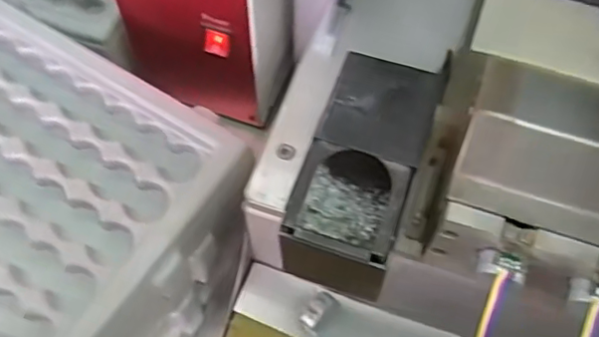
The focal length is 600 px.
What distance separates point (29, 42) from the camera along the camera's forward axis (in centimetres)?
46.0

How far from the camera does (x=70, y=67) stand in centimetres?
45.0

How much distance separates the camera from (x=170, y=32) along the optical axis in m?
0.475

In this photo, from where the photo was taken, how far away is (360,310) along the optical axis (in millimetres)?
424

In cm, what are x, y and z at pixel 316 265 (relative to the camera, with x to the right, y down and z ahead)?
(1.5, 8.1, 50.0)

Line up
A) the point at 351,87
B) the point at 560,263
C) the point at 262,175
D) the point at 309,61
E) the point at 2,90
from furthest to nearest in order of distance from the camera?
the point at 2,90 > the point at 309,61 > the point at 262,175 > the point at 351,87 > the point at 560,263

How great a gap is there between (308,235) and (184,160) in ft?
0.566

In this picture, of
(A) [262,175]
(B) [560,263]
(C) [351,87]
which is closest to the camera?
(B) [560,263]

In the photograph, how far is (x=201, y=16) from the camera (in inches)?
17.74

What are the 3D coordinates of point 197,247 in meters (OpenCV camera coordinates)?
(-0.069, 0.053, 0.404)

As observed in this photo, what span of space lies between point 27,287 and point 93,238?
0.049 metres

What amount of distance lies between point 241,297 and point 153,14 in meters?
0.226

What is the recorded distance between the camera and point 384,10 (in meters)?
0.436

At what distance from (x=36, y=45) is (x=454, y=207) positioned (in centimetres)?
34.3

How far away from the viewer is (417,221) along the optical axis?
0.350 m

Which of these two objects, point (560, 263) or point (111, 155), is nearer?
point (560, 263)

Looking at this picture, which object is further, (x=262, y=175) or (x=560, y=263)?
(x=262, y=175)

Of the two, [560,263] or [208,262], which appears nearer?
[560,263]

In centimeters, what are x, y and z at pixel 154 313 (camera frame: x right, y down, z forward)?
(-9.6, 9.6, 39.7)

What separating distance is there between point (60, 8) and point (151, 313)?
33.5 cm

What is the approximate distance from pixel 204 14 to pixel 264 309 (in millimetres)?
221

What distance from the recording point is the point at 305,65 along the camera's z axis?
0.401 m

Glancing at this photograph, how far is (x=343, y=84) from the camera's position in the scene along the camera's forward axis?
321 millimetres
